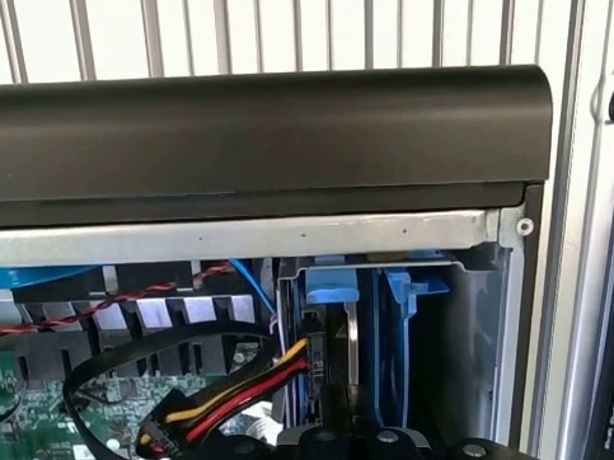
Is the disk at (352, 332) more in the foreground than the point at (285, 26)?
yes
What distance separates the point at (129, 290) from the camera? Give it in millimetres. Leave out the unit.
207
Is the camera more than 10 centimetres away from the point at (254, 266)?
yes
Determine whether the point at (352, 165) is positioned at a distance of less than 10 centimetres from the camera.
no
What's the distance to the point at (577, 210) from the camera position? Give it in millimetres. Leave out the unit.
318
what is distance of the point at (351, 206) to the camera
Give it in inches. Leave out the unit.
5.4
